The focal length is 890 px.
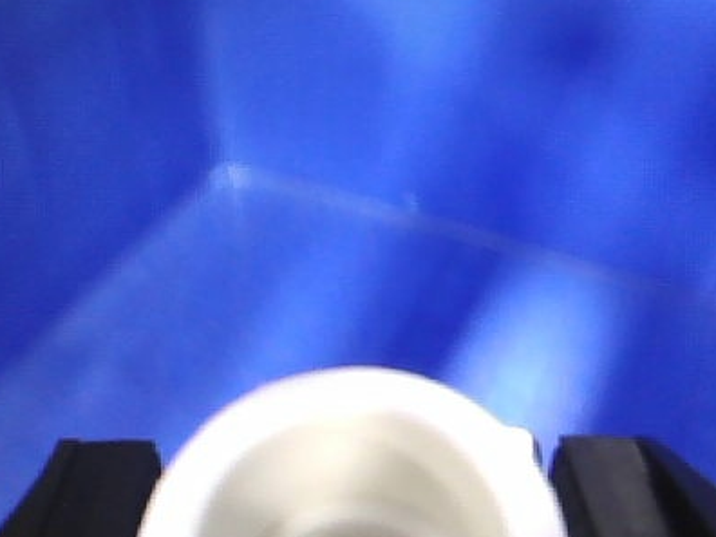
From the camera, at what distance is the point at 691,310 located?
413 millimetres

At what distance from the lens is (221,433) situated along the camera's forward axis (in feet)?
0.348

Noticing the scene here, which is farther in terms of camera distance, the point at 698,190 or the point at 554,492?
the point at 698,190

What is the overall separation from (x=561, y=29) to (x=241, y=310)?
19.1cm

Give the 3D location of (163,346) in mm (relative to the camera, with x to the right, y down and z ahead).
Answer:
(-89, 36, 412)

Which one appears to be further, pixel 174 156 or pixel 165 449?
pixel 174 156

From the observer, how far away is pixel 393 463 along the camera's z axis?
11.0 cm

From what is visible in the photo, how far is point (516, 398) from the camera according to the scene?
38.8cm

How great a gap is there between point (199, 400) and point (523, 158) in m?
0.187

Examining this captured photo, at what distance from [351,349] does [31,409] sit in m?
0.141

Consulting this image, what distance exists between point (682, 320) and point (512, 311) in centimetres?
7.6

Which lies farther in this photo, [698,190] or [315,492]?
[698,190]

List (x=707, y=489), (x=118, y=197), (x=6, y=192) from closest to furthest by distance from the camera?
(x=707, y=489)
(x=6, y=192)
(x=118, y=197)

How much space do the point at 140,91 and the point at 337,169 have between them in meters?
0.109

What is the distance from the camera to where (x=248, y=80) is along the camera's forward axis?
0.454 meters

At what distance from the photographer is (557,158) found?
415 mm

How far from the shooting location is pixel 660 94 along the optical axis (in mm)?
372

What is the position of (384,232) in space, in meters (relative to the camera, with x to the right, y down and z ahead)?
(0.014, -0.018, 0.454)

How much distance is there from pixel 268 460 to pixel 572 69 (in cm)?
31.1

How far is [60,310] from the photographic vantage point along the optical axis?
39.7cm

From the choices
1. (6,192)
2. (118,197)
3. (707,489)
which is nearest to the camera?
(707,489)

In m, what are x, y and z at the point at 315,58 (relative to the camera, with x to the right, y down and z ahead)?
(-0.021, -0.103, 0.436)

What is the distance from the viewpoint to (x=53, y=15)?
1.213 feet
